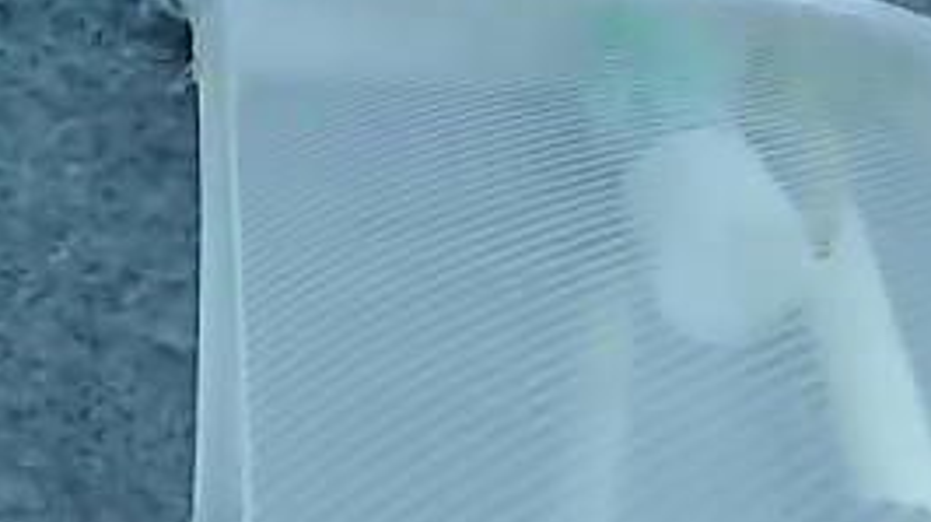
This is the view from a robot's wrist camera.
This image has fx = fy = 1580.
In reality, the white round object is 0.9 in wide.
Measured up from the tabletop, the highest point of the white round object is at 1.5 in.
